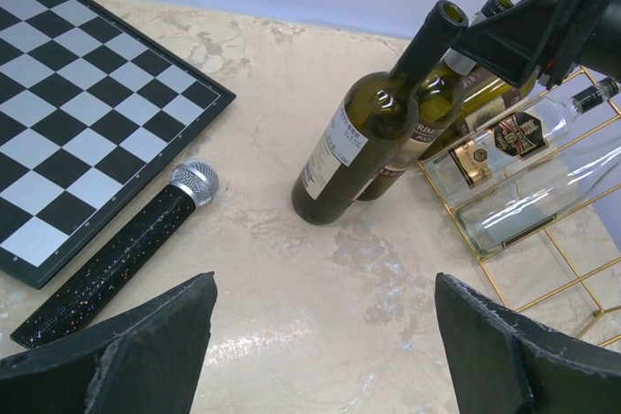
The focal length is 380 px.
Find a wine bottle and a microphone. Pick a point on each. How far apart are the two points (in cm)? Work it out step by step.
Wine bottle: pixel (374, 120), depth ≈ 34.1 cm
Microphone: pixel (65, 314), depth ≈ 31.5 cm
Offset across the image ≈ 30.8 cm
Depth offset = 34.1 − 31.5 = 2.6 cm
Distance = √(offset across the image² + depth offset²) = √(30.8² + 2.6²) = 30.9 cm
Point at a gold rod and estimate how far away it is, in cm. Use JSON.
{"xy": [558, 290], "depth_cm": 59.0}
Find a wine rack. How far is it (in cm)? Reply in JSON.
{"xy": [532, 303], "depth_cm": 57.7}
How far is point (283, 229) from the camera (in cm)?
47.4
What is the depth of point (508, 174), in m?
0.548
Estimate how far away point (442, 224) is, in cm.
58.7
